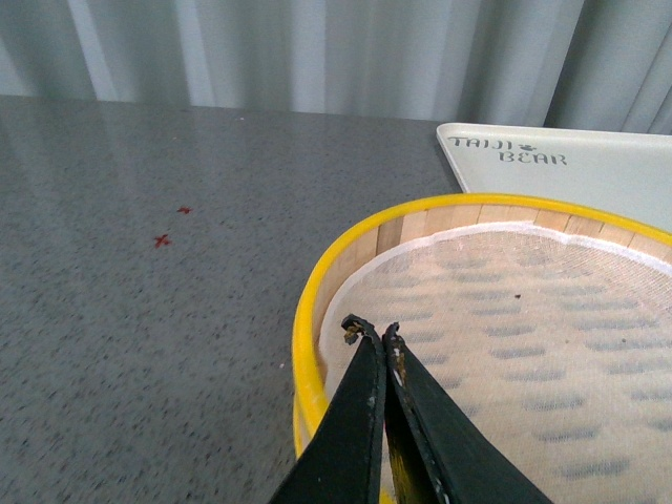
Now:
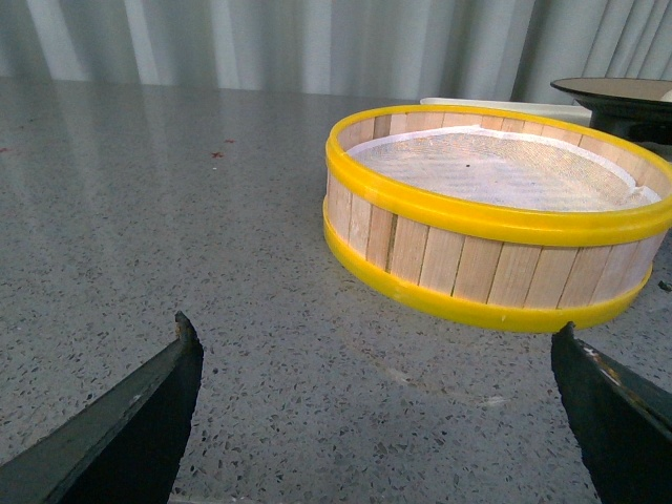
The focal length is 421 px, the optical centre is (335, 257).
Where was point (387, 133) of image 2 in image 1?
[398, 241]
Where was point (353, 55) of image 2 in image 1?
[353, 64]
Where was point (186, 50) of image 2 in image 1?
[149, 58]
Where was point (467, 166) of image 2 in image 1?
[517, 297]
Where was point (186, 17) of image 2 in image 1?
[147, 17]
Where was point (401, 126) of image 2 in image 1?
[418, 227]
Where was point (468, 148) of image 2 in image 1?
[515, 254]
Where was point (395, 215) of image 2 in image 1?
out of view
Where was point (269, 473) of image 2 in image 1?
out of view
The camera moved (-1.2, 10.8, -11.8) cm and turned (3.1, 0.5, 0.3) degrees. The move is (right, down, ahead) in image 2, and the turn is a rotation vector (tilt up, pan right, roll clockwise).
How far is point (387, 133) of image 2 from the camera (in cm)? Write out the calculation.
Match in image 1: (398, 241)
Lens distortion: small
Without the rotation = (398, 241) rotated by (-3.1, -0.5, -0.3) degrees = (394, 263)
Parallax in y = 263 - 133 = 130 px
Pixels from centre = 263 - 257 = 6 px
Depth = (focal length * move down - pixels from centre * move ahead) / parallax = (421 * 10.8 - 6 * (-11.8)) / 130 = (4546.8 - (-70.8)) / 130 = 4617.6 / 130 = 35.5 cm
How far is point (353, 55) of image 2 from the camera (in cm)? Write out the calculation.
Match in image 1: (353, 64)
Lens distortion: small
Without the rotation = (353, 64) rotated by (-3.1, -0.5, -0.3) degrees = (348, 91)
Parallax in y = 91 - 55 = 36 px
Pixels from centre = 91 - 257 = -166 px
Depth = (focal length * move down - pixels from centre * move ahead) / parallax = (421 * 10.8 - (-166) * (-11.8)) / 36 = (4546.8 - 1958.8) / 36 = 2588 / 36 = 71.9 cm
